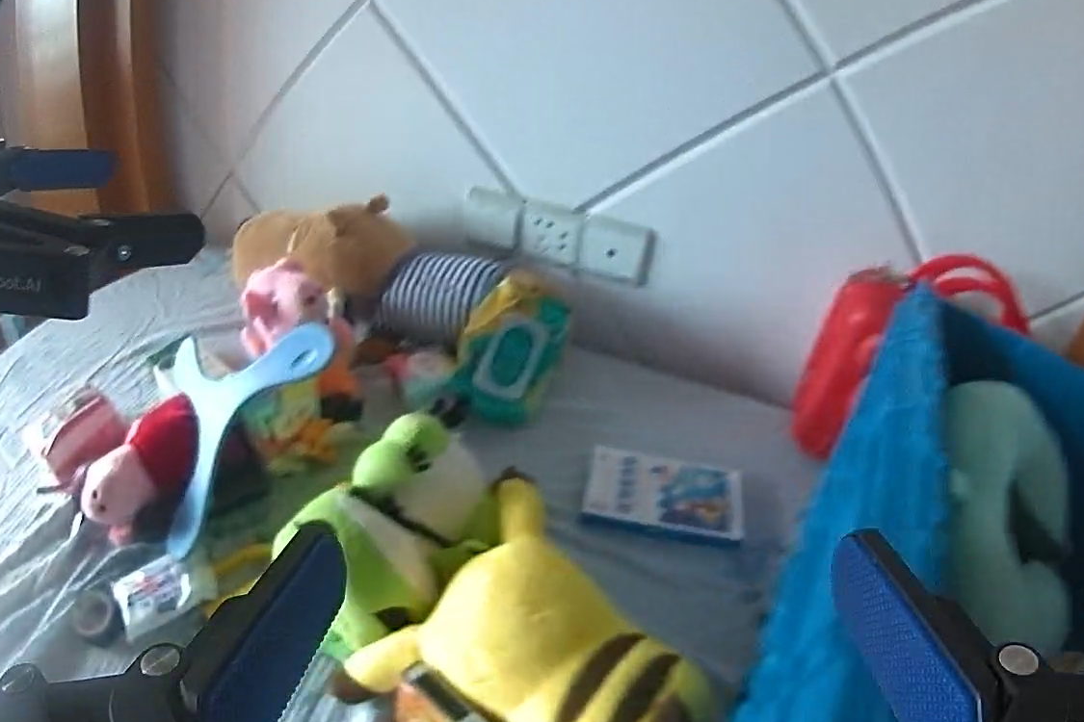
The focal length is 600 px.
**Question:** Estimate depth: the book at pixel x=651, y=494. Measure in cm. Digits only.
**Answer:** 60.2

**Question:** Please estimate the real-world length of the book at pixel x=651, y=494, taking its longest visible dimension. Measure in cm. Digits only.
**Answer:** 16.6

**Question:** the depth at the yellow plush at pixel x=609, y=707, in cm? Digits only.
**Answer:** 32.6

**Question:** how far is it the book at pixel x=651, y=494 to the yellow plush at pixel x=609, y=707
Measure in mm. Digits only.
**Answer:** 292

